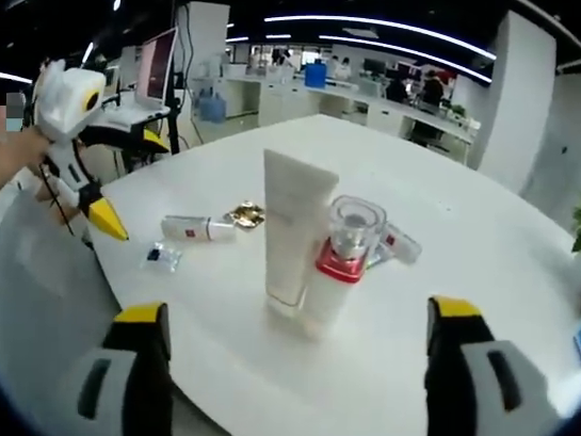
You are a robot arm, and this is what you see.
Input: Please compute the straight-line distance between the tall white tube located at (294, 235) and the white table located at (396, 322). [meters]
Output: 0.194m
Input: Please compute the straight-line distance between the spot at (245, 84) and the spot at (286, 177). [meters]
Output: 3.970m
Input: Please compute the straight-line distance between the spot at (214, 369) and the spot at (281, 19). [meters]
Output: 6.054m
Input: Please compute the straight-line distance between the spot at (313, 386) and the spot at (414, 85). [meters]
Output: 5.106m
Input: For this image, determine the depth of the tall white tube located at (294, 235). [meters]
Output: 0.170m
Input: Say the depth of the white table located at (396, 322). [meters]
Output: 0.243m
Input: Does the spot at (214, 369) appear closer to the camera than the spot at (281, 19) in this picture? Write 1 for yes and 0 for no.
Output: 1
